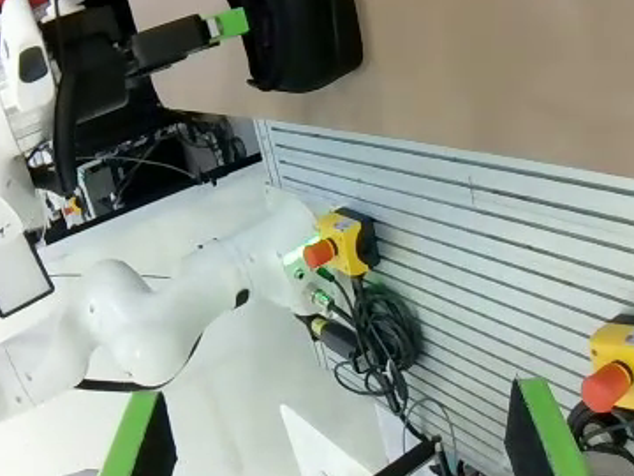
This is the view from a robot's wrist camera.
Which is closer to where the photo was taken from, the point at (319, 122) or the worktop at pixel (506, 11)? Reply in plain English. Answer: Of the two, the point at (319, 122) and the worktop at pixel (506, 11), the one nearest the camera is the worktop at pixel (506, 11).
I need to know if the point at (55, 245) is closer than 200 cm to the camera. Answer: yes
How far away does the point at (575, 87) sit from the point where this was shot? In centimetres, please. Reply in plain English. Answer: The picture puts the point at (575, 87) at a depth of 39.6 cm.
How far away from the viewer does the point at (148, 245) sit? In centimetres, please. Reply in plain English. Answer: Relative to the camera, the point at (148, 245) sits at a depth of 127.8 cm.
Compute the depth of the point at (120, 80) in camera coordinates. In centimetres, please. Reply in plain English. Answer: The point at (120, 80) has a depth from the camera of 51.4 cm.
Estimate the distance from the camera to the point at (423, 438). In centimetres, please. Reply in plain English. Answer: Along the camera's viewing axis, the point at (423, 438) is 106.7 cm out.
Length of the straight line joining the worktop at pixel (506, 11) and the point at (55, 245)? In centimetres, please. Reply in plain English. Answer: The 3D distance between the worktop at pixel (506, 11) and the point at (55, 245) comes to 105.9 cm.
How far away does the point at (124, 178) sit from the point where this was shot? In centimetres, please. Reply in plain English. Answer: Relative to the camera, the point at (124, 178) sits at a depth of 375.0 cm.
